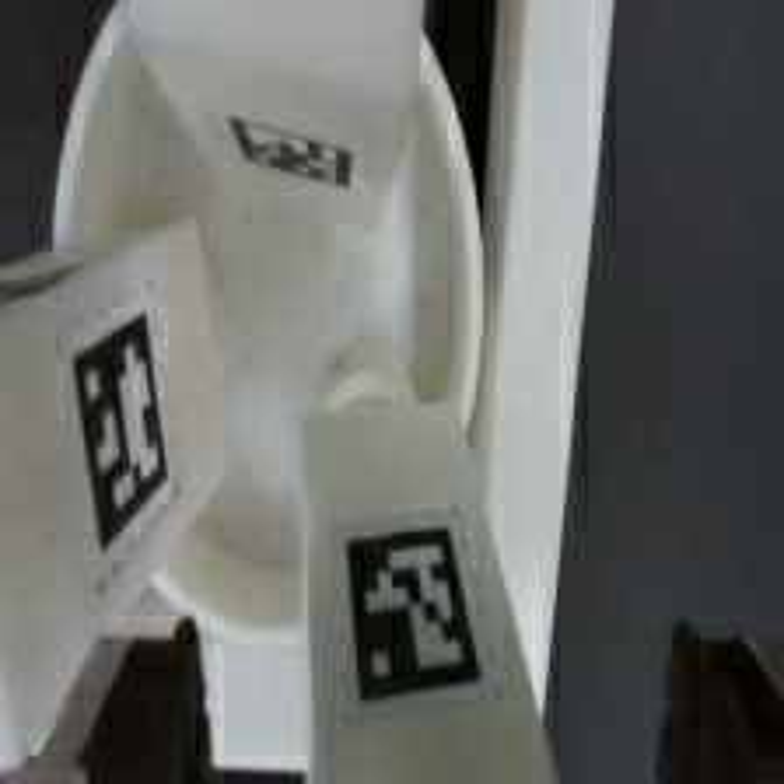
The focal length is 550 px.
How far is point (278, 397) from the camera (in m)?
0.158
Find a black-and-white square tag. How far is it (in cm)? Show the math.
Pixel: (414, 638)
Opposite edges: (343, 626), (478, 603)
Apparent size = √((478 − 343)² + (626 − 603)²) = 137 px
Actual size ≈ 2.4 cm
Distance from the camera = focal length × actual size ÷ apparent size = 550 × 2.4 ÷ 137 = 9.6 cm
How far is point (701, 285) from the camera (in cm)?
17.2
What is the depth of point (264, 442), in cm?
15.9
